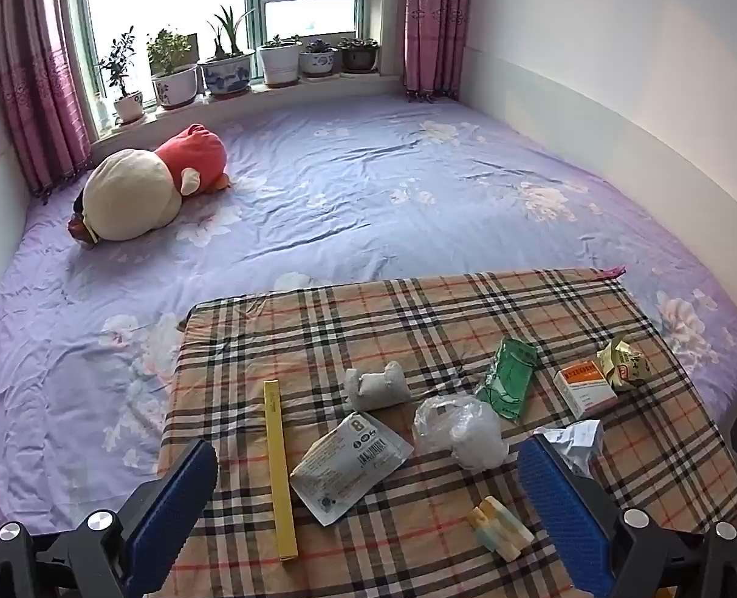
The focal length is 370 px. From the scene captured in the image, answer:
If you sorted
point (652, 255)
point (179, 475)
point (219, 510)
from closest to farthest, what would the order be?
1. point (179, 475)
2. point (219, 510)
3. point (652, 255)

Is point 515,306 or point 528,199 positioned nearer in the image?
point 515,306

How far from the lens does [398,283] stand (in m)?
0.441

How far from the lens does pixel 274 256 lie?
865mm

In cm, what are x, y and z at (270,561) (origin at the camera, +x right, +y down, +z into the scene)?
(-7.0, 18.4, 21.0)

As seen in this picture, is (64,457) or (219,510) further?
(64,457)

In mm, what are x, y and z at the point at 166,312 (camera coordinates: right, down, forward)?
(-432, 21, 718)

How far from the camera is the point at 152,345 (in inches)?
25.60

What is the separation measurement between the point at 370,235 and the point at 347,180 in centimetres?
31.5

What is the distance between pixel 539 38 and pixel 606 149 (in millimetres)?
567

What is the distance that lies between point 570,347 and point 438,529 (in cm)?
24.4

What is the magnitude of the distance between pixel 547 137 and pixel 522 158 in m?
0.213

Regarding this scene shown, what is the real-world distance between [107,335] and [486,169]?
4.180ft

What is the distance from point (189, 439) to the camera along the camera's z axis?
0.930 ft

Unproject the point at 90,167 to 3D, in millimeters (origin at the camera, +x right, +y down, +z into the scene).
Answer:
(-1220, -621, 1246)

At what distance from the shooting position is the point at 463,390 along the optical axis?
32.4cm

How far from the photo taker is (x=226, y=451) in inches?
10.81

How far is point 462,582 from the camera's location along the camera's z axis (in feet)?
0.648

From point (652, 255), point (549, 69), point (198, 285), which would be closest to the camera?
point (198, 285)

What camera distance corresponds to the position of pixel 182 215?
3.313 feet

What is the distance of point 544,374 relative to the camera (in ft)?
1.105

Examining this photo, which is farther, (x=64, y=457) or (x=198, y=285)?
(x=198, y=285)

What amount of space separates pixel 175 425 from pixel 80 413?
17.09 inches
